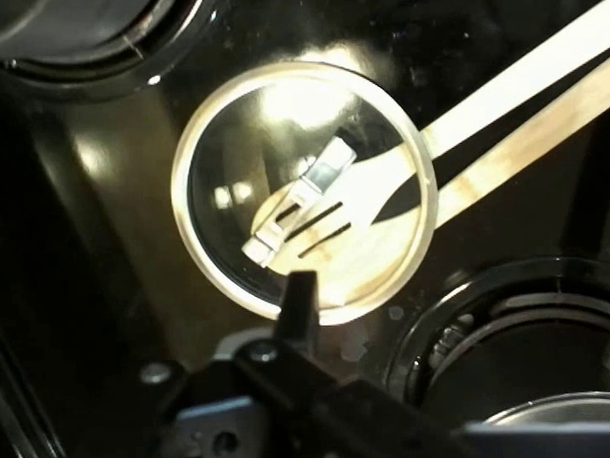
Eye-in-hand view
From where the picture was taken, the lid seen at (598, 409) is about 32.1cm away.
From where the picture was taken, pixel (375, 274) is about 41.1cm away.
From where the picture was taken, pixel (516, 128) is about 37.7cm away.
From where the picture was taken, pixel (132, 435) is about 9.5cm away.
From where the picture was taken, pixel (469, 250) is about 40.9cm away.
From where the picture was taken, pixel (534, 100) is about 37.1cm away.
